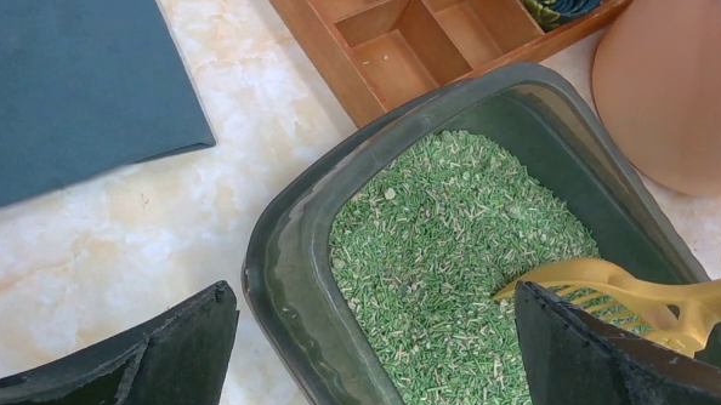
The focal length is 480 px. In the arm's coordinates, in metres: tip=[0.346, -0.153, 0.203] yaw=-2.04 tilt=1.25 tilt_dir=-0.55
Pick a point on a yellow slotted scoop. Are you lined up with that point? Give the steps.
Yellow slotted scoop: at (680, 314)
Spot straight below the gripper: (335, 336)
Gap right in the image ≈ 0.172 m
Gap up in the image ≈ 0.012 m
Image right, in the arm's axes = (cos(yaw), sin(yaw)) = (cos(-2.04), sin(-2.04)) = (-0.452, -0.892)
Image up, in the arm's axes = (-sin(yaw), cos(yaw)) = (0.892, -0.452)
Move = gap right × image right + gap up × image up = 0.172 × (-0.452, -0.892) + 0.012 × (0.892, -0.452) = (-0.067, -0.159) m
New position = tip + move = (0.346, -0.153) + (-0.067, -0.159) = (0.279, -0.312) m
Distance to move = √((-0.067)² + (-0.159)²) = 0.173 m
Lined up (within 0.02 m)? 0.173 ≥ 0.02, so no
